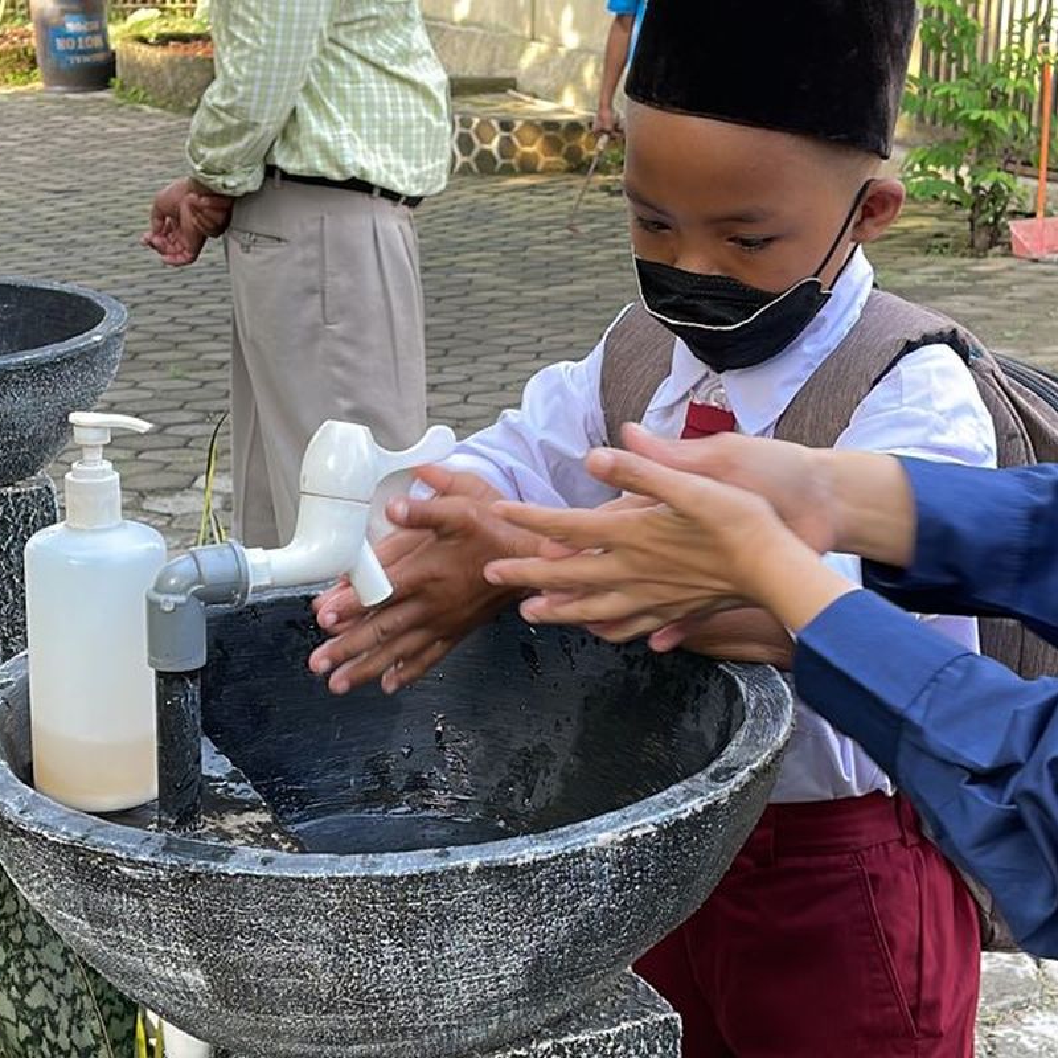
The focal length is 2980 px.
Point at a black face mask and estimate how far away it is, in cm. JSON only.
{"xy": [737, 308], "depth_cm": 183.6}
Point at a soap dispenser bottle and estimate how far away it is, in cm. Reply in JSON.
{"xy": [91, 636], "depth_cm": 162.6}
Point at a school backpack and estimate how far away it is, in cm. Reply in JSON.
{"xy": [848, 381], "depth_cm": 187.1}
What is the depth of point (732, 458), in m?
1.64
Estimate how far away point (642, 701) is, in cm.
180.2
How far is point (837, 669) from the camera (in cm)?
151.7
